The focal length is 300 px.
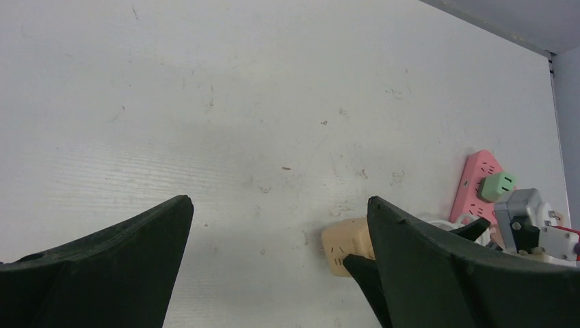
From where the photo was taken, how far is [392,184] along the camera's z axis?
18.29 inches

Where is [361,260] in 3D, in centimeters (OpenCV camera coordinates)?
(7.6, 9.7, 30.7)

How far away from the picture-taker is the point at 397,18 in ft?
1.73

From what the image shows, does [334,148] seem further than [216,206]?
Yes

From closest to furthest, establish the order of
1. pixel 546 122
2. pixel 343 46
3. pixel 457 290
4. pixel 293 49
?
pixel 457 290
pixel 293 49
pixel 343 46
pixel 546 122

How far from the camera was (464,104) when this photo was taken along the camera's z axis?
0.57 meters

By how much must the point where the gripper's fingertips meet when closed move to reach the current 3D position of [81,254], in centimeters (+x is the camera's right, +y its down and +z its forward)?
(-4.9, 0.6, -7.3)

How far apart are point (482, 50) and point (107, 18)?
0.69m

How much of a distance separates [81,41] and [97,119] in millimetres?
88

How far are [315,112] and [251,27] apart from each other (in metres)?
0.14

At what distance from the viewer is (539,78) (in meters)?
0.71

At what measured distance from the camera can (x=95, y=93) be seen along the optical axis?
12.30 inches

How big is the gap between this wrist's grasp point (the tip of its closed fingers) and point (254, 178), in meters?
0.23

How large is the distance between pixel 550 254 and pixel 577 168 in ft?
2.40

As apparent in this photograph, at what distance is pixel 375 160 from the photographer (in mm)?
458

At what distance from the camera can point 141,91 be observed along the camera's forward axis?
33.2cm

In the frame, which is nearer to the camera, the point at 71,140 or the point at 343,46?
the point at 71,140

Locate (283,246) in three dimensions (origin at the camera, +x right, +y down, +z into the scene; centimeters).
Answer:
(-0.6, 10.0, 37.5)

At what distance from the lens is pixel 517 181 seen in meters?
0.61

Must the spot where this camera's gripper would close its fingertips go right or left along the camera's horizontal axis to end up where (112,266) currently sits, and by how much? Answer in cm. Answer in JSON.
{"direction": "left", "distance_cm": 4.5}

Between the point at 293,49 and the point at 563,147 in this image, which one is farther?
the point at 563,147

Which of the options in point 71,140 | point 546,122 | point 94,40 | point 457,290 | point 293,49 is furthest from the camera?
point 546,122

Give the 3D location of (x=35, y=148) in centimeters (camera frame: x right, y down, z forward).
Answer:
(-24.6, -1.9, 28.4)

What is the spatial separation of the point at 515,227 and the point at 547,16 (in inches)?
28.37

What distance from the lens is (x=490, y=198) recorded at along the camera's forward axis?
18.68 inches

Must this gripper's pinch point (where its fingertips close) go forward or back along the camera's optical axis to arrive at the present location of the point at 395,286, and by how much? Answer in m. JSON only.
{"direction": "back", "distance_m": 0.041}

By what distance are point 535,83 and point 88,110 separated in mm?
894
